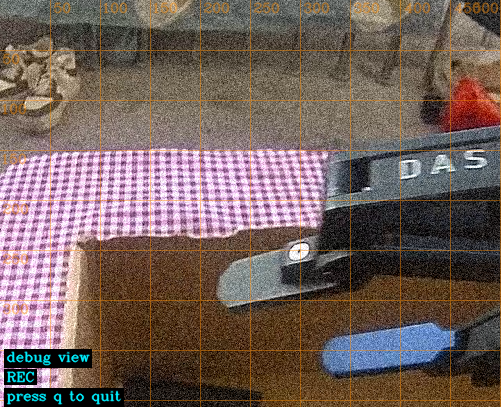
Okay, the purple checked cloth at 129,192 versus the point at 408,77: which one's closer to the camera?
The purple checked cloth at 129,192.

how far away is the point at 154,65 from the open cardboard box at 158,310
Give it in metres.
Roughly 1.32 meters.

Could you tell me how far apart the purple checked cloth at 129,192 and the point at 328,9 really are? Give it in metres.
Roughly 1.14 meters.

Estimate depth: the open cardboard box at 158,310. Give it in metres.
Roughly 0.26 meters.

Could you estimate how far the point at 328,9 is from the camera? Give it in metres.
Roughly 1.39 meters.

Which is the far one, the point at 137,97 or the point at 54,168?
The point at 137,97.

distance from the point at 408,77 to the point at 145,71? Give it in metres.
Roughly 0.76 meters.

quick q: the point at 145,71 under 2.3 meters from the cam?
Yes.

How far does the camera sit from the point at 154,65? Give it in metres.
Roughly 1.49 meters.

